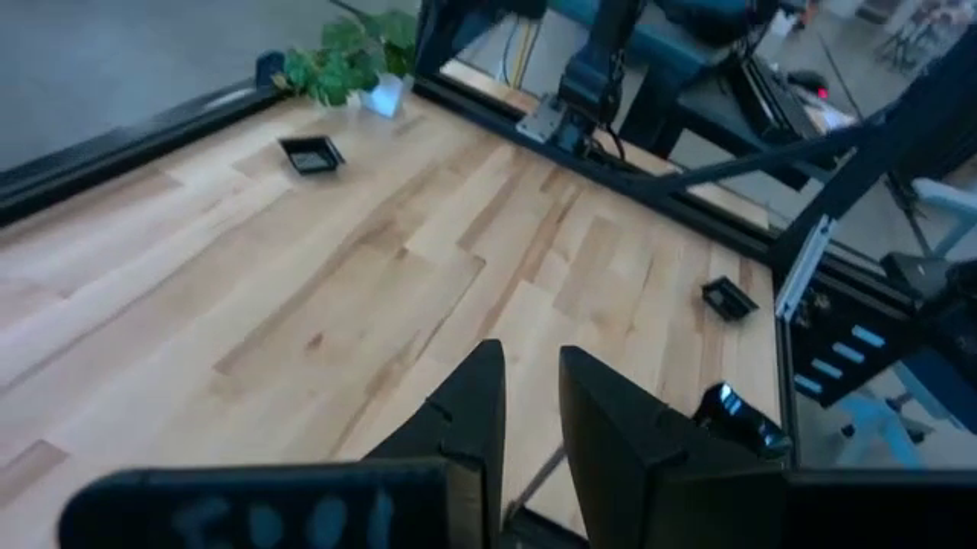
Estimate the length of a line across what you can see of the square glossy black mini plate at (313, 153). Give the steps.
Physical size: about 5.9 cm
Edges: (289, 157), (339, 152)
Size in the image = sqrt((339 - 289)^2 + (157 - 152)^2) = 50 px
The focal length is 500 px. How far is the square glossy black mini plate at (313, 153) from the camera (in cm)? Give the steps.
Distance from the camera = focal length * physical size / size in the image = 500 * 5.9 / 50 = 59.0 cm
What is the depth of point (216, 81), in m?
2.214
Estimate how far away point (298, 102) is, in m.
0.681
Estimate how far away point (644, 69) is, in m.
1.004
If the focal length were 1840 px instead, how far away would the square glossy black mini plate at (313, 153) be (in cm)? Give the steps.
Distance from the camera = focal length * physical size / size in the image = 1840 * 5.9 / 50 = 217.1 cm
